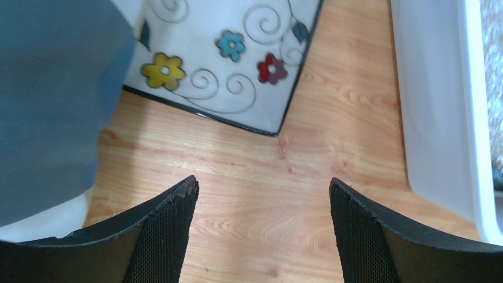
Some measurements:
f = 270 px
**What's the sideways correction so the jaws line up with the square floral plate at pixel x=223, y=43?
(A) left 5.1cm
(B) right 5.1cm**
A

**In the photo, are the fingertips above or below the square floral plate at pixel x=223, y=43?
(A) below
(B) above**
A

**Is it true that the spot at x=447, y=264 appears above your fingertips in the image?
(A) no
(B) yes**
A

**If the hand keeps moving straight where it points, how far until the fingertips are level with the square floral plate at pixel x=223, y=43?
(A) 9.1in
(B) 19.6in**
A

